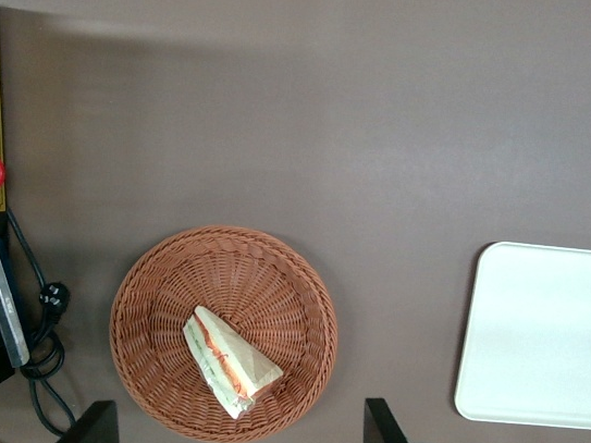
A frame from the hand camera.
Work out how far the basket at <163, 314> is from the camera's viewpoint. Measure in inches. The basket at <163, 314> sits about 22.7 inches away.
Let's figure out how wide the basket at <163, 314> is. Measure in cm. I'd say 28.9 centimetres.
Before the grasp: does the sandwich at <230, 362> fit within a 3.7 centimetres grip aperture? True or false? False
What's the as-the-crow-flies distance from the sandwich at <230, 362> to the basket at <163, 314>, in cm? Approximately 13.5 centimetres.
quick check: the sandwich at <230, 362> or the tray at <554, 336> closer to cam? I'd say the sandwich.
